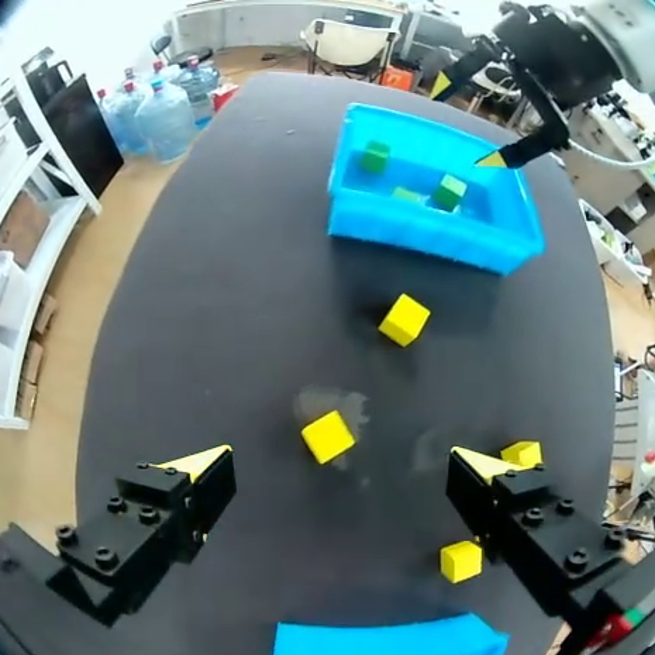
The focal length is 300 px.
Q: Find any back cube and give the pixel.
A: (327,438)
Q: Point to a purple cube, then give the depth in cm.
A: not in this picture
